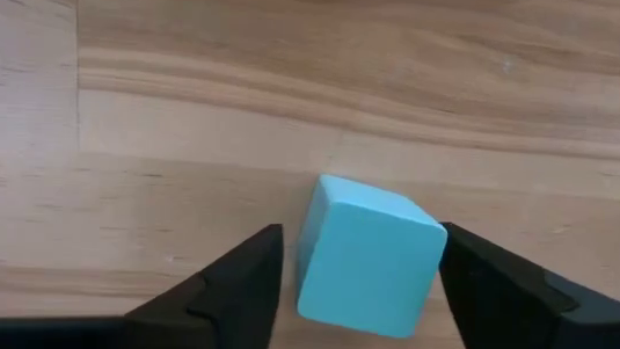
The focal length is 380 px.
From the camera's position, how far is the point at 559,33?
10.9cm

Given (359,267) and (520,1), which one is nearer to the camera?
(359,267)

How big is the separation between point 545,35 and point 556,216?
2.29 inches

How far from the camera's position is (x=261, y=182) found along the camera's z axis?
115mm

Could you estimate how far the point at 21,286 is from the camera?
11.9 cm

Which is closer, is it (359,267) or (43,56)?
(359,267)

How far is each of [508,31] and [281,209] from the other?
8.7 cm

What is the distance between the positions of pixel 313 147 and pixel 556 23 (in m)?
0.083

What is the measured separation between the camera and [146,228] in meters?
0.117

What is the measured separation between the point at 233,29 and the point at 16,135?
6.9cm

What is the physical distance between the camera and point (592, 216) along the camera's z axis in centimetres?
12.0

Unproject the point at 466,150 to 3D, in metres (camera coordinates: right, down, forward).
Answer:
(0.049, -0.008, 0.115)

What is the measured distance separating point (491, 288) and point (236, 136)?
0.256ft

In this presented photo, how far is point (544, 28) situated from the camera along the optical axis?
109 millimetres

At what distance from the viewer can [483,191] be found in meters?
0.118

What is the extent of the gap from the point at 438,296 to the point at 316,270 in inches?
2.32

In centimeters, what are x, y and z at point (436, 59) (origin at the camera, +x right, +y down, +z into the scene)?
(3.8, -3.4, 11.0)

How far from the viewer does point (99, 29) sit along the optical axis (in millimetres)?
106

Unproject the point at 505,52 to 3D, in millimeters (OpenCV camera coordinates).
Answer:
(59, -37, 110)

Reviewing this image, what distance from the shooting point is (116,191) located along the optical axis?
115 mm

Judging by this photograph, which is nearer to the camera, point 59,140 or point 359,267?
point 359,267
